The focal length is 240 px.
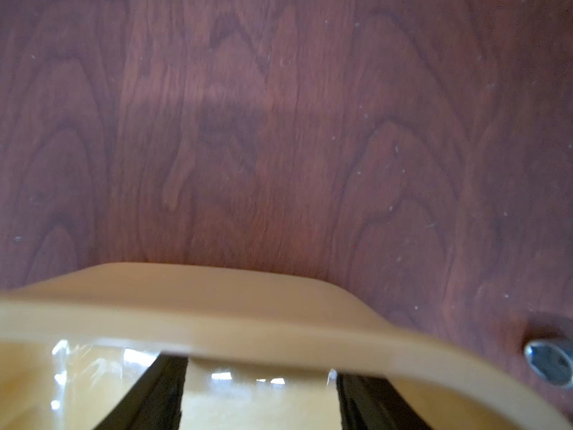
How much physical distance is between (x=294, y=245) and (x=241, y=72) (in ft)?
0.227

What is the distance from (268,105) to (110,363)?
0.390 ft

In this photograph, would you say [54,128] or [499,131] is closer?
[54,128]

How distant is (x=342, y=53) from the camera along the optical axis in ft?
0.327

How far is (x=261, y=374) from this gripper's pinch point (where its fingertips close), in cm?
1.5

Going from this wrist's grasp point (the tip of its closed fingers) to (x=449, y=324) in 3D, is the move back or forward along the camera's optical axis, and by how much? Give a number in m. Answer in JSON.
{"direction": "forward", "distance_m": 0.018}

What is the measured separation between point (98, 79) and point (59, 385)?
0.118 metres

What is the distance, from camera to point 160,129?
0.305 ft

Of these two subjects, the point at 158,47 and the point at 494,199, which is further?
the point at 494,199

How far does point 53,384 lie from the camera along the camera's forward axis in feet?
0.302

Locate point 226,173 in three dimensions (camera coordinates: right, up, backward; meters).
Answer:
(-0.025, 0.016, -0.097)

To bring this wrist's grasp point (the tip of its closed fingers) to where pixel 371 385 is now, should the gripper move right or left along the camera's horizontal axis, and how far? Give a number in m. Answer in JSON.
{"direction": "right", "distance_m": 0.032}

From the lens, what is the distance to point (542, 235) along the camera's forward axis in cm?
11.5

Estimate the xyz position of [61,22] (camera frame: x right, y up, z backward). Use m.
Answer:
(-0.088, 0.070, -0.085)

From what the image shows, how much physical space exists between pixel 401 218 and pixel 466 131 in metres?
0.043

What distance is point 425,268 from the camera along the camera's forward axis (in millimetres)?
110

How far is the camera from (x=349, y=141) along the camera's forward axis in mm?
103

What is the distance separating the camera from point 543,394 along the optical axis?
120mm

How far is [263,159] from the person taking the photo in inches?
3.89

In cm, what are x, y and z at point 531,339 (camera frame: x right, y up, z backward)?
(10.8, -5.1, -11.8)

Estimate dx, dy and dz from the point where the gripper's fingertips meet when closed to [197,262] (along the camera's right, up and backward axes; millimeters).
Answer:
(-30, 31, -3)

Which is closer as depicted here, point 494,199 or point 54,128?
point 54,128

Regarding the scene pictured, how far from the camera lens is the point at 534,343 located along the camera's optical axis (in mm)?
114

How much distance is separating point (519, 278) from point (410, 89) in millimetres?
91

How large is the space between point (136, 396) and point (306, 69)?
4.58 inches
